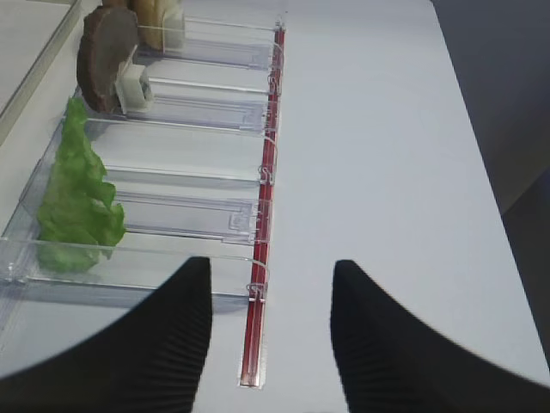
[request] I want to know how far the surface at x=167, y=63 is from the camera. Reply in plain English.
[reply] The depth is 45.3 cm.
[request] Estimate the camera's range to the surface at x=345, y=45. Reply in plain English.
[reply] It's 48.7 cm away.
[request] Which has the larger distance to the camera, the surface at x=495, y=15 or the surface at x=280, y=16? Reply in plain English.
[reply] the surface at x=495, y=15
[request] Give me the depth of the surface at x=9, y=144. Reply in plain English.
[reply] Approximately 37.4 cm.
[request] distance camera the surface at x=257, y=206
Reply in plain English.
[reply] It's roughly 34.6 cm from the lens.
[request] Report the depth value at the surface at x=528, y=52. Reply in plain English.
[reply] It's about 67.1 cm away.
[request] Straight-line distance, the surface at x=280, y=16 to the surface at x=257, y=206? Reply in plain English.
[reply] Straight line: 28.7 cm.
